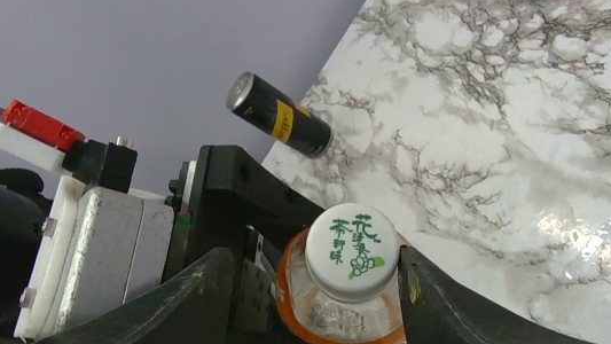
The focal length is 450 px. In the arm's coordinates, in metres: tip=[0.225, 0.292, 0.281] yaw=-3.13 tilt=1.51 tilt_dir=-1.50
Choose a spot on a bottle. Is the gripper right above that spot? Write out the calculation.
Bottle: at (337, 299)
Where the gripper would land: (383, 291)
Gap right in the picture ≈ 0.002 m
Gap up in the picture ≈ -0.013 m
Picture right, in the arm's axes = (cos(yaw), sin(yaw)) = (cos(-3.13), sin(-3.13)) = (-1.000, -0.012)
Picture up, in the arm's axes = (-sin(yaw), cos(yaw)) = (0.012, -1.000)
Move = gap right · picture right + gap up · picture up = 0.002 · (-1.000, -0.012) + (-0.013) · (0.012, -1.000) = (-0.002, 0.013) m
Target = tip + move = (0.225, 0.292) + (-0.002, 0.013) = (0.223, 0.305) m
Distance to move = √((-0.002)² + 0.013²) = 0.013 m
Lined up (within 0.02 m)? 0.013 < 0.02, so yes
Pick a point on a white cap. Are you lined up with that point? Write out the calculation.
White cap: at (353, 242)
Where the gripper would land: (383, 291)
Gap right in the picture ≈ 0.015 m, after correcting for the viewing angle (in raw pixels, the point is left of the landing spot)
Gap up in the picture ≈ 0.001 m
Picture right, in the arm's axes = (cos(yaw), sin(yaw)) = (cos(-3.13), sin(-3.13)) = (-1.000, -0.012)
Picture up, in the arm's axes = (-sin(yaw), cos(yaw)) = (0.012, -1.000)
Move = gap right · picture right + gap up · picture up = 0.015 · (-1.000, -0.012) + 0.001 · (0.012, -1.000) = (-0.015, -0.001) m
Target = tip + move = (0.225, 0.292) + (-0.015, -0.001) = (0.210, 0.291) m
Distance to move = √((-0.015)² + (-0.001)²) = 0.015 m
Lined up (within 0.02 m)? 0.015 < 0.02, so yes
